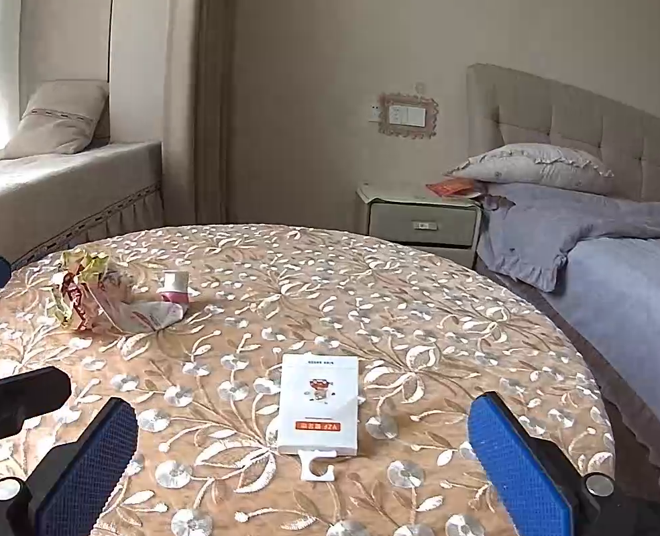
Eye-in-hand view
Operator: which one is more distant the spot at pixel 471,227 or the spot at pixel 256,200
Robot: spot at pixel 256,200
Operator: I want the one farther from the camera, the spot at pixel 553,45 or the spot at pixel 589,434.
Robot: spot at pixel 553,45
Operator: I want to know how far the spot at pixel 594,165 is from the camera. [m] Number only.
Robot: 1.41
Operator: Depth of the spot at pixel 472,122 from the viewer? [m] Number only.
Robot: 1.71
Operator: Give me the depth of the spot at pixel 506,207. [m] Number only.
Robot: 1.42
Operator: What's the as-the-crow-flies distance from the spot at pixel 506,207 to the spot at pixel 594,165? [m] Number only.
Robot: 0.49
